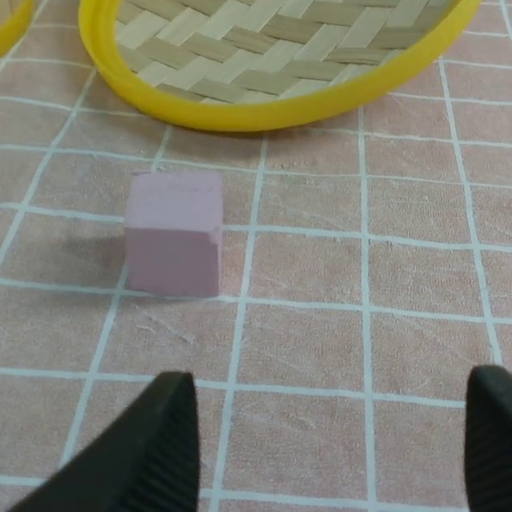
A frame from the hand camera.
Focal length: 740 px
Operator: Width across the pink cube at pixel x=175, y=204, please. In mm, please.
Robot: About 35 millimeters across.
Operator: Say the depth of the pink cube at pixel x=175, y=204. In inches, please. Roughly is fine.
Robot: The depth is 11 inches.
